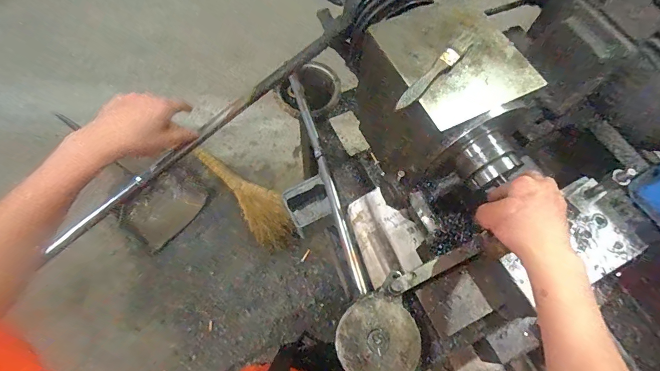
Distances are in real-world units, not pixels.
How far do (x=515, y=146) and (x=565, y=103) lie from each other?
0.405 ft

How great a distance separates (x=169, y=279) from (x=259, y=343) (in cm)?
42.6

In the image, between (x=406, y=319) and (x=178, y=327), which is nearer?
(x=406, y=319)

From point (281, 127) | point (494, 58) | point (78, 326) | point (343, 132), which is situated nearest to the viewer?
point (494, 58)

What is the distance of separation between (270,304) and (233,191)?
1.582 feet

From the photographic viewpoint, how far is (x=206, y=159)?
4.988 ft

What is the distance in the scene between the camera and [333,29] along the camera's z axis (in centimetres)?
55.4

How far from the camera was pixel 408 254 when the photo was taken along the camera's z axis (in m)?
0.61

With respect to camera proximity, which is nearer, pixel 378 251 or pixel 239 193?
pixel 378 251

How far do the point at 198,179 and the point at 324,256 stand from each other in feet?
2.08

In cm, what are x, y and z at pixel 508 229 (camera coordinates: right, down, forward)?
(18.5, 4.5, 36.5)

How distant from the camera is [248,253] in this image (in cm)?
138.0

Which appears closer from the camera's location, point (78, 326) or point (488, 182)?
point (488, 182)

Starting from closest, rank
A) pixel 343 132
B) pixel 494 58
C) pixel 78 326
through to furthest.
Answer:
pixel 494 58
pixel 343 132
pixel 78 326

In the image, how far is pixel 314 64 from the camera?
0.70 meters

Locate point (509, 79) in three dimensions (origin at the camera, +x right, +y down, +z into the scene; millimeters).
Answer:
(215, -127, 421)

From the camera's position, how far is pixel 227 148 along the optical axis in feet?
5.10

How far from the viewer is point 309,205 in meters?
0.74

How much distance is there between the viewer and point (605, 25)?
1.684 ft

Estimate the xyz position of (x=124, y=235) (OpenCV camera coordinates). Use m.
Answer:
(-0.778, 0.191, 1.327)

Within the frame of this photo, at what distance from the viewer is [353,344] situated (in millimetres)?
423

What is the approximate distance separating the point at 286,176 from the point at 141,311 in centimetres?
75.0

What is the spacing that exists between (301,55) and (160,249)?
3.722ft
